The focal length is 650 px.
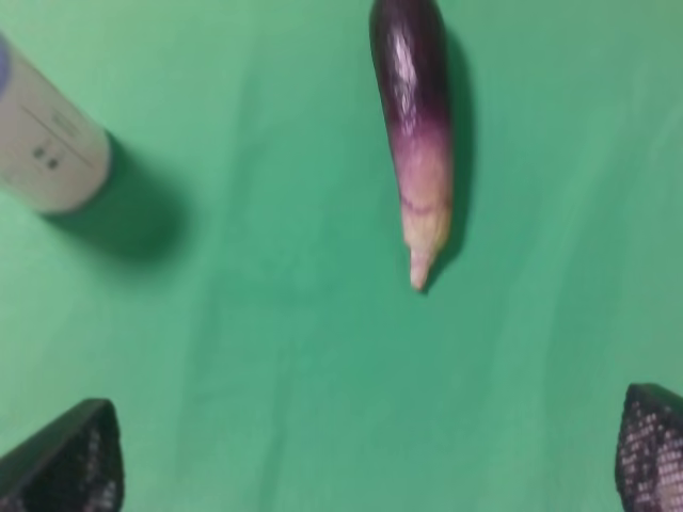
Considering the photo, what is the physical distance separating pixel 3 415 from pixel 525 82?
0.333 meters

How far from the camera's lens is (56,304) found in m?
0.356

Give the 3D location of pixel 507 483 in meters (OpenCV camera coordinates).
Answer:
(0.079, 0.109, 0.318)

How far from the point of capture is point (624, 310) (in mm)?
332

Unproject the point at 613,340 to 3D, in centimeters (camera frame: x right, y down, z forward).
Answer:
(13.5, 4.2, 32.9)

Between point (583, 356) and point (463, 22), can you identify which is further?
point (463, 22)

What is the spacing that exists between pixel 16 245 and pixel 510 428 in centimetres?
28.2

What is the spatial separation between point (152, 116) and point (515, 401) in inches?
10.08

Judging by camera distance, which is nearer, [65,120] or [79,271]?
[65,120]

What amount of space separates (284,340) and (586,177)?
0.183 m

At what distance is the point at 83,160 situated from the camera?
1.097 feet

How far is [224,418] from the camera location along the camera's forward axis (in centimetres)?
33.6

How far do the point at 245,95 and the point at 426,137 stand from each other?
0.115m

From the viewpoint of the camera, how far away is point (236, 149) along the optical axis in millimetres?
372

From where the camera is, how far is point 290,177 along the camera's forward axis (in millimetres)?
366

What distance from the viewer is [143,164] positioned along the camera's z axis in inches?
14.69

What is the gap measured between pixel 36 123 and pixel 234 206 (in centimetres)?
10.7

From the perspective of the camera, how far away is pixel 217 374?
34.1cm

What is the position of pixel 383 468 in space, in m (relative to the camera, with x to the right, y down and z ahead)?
(0.020, 0.105, 0.324)

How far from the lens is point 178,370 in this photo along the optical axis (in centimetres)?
34.3
